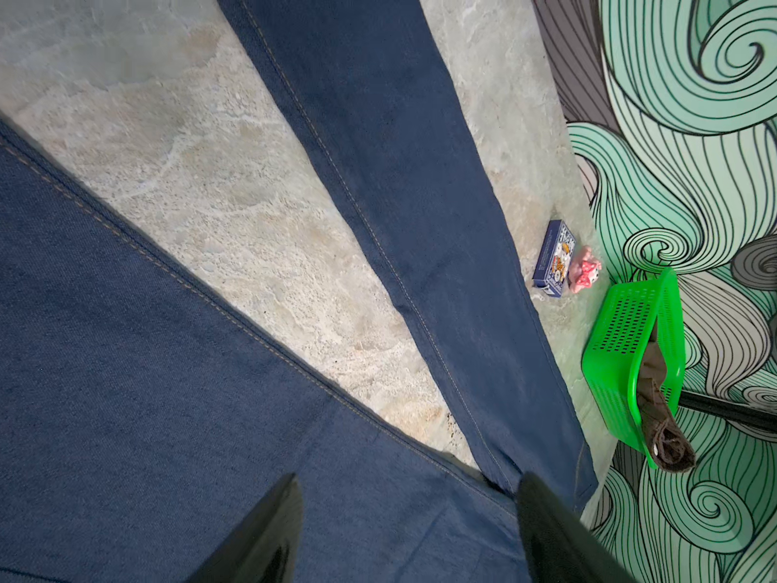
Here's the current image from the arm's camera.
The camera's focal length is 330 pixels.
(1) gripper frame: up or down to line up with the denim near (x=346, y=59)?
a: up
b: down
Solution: a
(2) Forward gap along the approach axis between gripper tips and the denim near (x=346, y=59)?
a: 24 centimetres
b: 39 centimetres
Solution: a
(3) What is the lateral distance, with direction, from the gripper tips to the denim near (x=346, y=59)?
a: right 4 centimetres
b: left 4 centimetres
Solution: b
